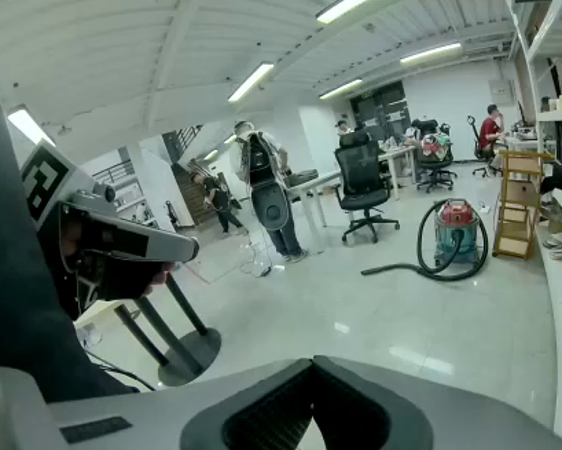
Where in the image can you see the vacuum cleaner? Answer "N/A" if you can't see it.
<456, 234>
